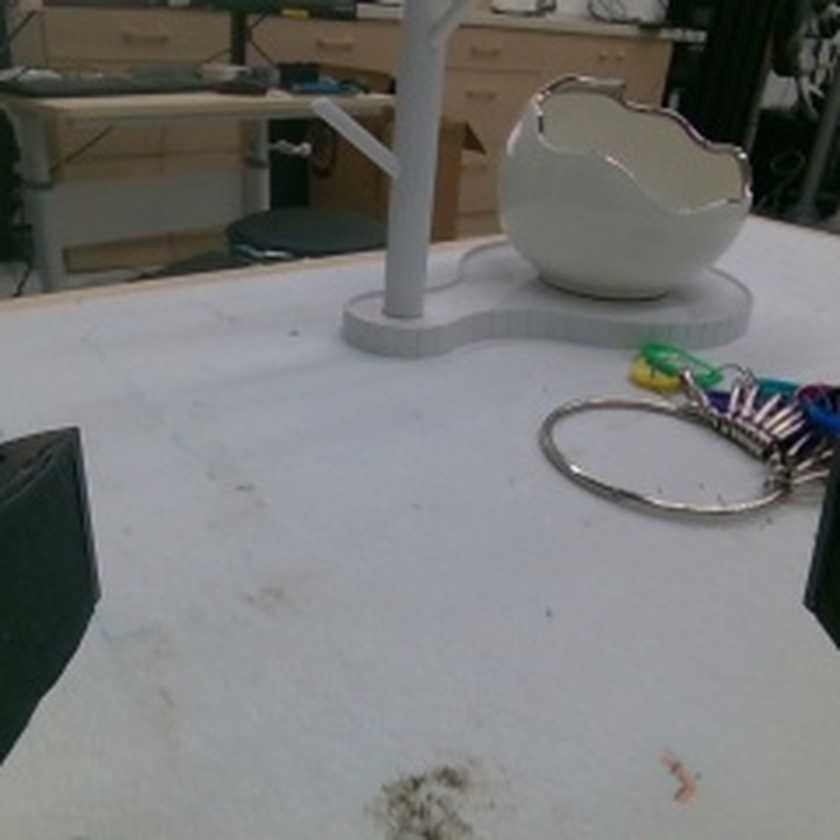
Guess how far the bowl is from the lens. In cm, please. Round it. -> around 36 centimeters
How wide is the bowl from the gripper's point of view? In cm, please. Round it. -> around 12 centimeters
